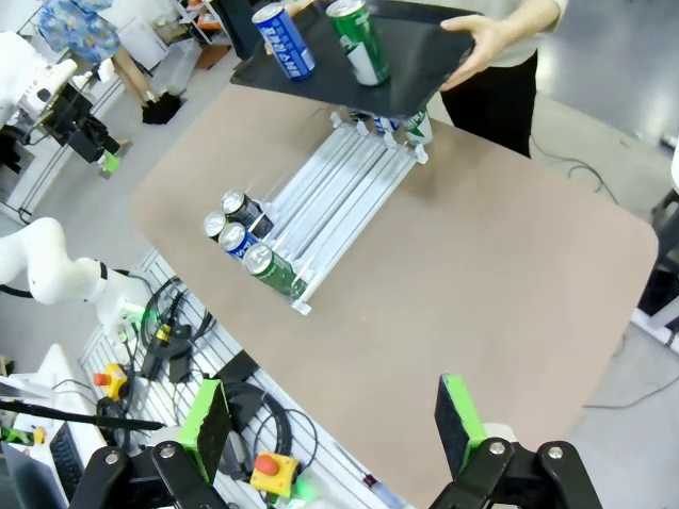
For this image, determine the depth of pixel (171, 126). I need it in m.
Pixel (171, 126) is at a depth of 2.818 meters.
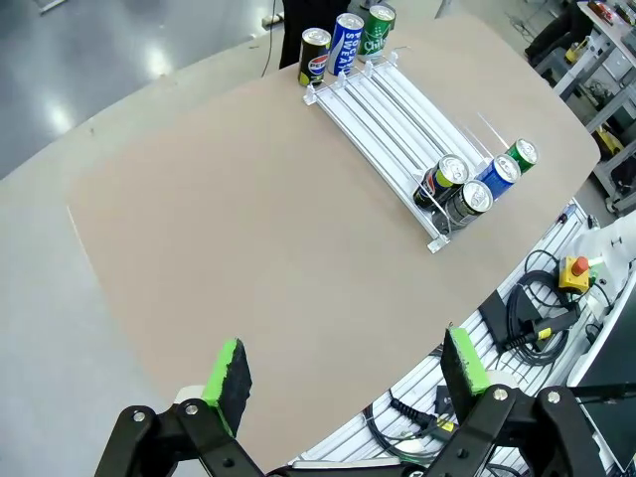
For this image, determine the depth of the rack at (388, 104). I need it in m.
The rack at (388, 104) is at a depth of 0.682 meters.
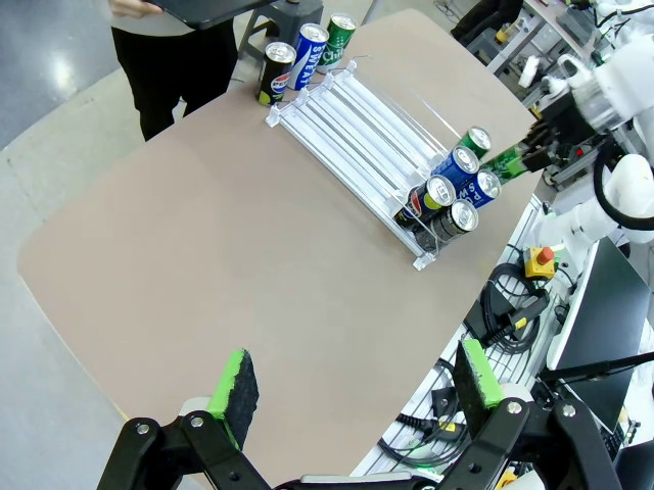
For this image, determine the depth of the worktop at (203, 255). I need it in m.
The worktop at (203, 255) is at a depth of 0.521 meters.
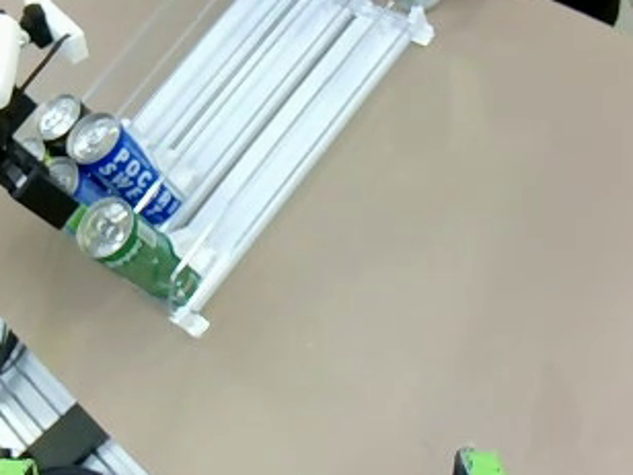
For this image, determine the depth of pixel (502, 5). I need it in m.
Pixel (502, 5) is at a depth of 0.719 meters.
